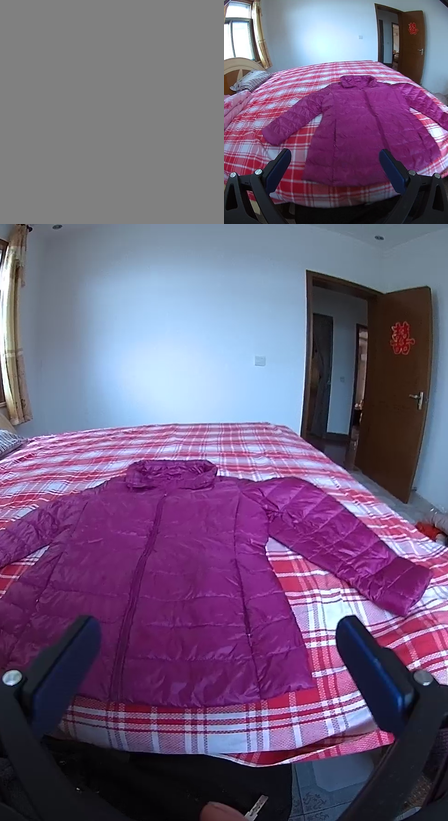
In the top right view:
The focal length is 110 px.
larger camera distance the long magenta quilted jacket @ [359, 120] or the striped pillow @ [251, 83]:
the striped pillow
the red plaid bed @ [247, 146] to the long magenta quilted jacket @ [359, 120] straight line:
18 inches
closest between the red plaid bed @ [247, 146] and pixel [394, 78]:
the red plaid bed @ [247, 146]
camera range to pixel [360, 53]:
86 inches
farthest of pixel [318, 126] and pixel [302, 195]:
pixel [318, 126]
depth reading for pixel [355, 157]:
10 inches
